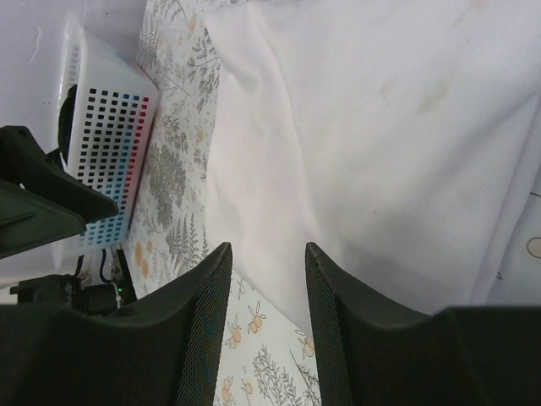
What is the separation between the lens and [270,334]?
25.1 cm

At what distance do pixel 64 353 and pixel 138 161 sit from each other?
0.500 meters

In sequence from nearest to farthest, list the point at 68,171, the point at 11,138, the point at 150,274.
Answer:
the point at 11,138
the point at 68,171
the point at 150,274

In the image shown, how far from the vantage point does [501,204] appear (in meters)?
0.132

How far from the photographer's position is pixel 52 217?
238mm

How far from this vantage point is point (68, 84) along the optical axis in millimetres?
578

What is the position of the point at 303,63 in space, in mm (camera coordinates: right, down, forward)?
(19, -86, 197)

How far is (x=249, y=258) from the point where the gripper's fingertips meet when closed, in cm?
7.2

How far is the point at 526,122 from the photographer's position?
0.417ft

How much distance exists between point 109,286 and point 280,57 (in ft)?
1.614

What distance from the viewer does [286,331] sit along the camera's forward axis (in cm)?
23.6

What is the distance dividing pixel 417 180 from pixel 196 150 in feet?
0.893

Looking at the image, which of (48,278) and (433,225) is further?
(48,278)

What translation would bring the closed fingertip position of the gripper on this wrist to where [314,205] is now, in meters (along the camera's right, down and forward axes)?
(0.026, -0.020, 0.038)

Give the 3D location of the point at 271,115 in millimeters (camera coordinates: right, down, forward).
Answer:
(1, -62, 226)

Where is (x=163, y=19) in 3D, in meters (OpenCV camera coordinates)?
(-0.155, -0.270, 0.474)

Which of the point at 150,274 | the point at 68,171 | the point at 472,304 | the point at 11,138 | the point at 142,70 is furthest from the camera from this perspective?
the point at 142,70

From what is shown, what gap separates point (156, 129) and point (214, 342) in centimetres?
43.0

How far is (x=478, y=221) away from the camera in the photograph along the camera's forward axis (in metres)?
0.135

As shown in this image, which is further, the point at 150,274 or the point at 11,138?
the point at 150,274

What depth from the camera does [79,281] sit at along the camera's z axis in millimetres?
530

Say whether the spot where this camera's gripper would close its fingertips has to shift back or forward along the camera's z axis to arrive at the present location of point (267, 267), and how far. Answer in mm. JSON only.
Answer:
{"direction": "forward", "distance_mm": 57}

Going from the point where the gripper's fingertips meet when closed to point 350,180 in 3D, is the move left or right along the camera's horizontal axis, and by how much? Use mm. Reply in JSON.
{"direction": "right", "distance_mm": 41}

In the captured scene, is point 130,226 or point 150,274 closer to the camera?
point 150,274

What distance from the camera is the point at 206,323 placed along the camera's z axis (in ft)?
0.305

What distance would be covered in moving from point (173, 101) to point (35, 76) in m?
0.324

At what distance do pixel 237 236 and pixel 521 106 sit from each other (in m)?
0.175
